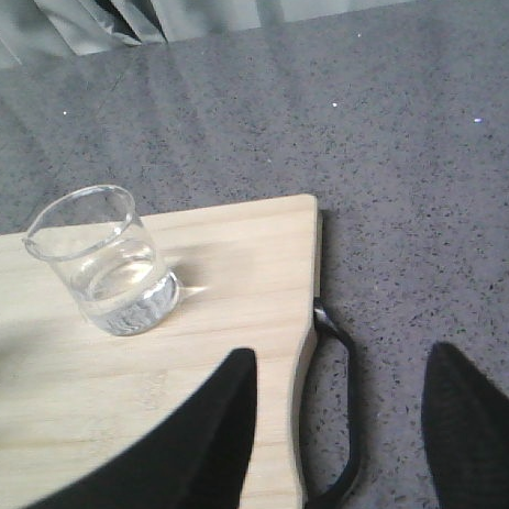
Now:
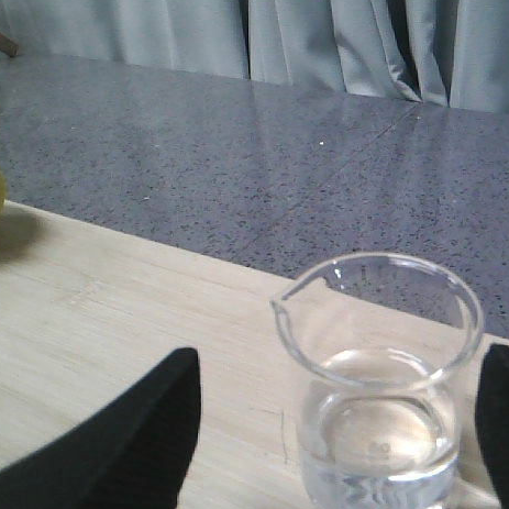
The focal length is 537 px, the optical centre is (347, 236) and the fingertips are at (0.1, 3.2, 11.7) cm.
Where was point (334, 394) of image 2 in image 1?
[93, 279]
